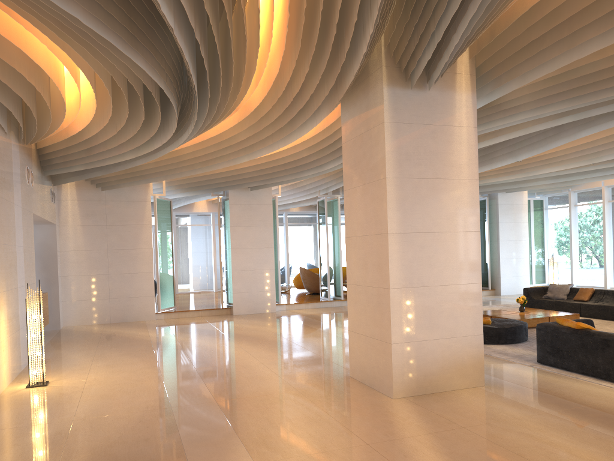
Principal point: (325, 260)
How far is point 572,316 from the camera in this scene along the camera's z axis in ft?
36.1

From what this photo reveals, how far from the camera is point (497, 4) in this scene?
4630 millimetres

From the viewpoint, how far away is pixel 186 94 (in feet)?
24.3

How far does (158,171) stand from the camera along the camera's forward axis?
12.2 meters

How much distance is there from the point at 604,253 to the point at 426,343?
13499mm

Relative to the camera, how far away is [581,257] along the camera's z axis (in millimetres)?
18275

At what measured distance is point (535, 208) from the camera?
19345mm

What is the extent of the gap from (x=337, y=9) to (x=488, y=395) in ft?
14.2

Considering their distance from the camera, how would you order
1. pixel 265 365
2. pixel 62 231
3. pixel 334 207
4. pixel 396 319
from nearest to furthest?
1. pixel 396 319
2. pixel 265 365
3. pixel 62 231
4. pixel 334 207

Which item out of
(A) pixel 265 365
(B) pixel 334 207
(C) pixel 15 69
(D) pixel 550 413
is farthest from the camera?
(B) pixel 334 207

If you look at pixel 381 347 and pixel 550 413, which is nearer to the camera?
pixel 550 413

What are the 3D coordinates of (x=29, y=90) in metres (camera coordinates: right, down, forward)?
(-3.96, -2.28, 7.10)

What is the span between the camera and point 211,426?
5275 millimetres

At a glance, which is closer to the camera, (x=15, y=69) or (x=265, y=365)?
(x=15, y=69)

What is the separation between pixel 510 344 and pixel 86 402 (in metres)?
6.56

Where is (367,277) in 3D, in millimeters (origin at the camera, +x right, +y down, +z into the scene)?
(515, 202, 6547)

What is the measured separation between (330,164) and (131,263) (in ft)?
21.0

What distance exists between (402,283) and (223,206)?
10.6 meters

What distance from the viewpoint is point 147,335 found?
11.6 meters

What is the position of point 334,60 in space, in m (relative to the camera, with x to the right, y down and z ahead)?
(0.10, -2.22, 5.90)

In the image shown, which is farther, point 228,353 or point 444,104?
point 228,353

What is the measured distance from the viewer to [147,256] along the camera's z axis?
14.5m

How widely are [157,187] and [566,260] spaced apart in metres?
14.0
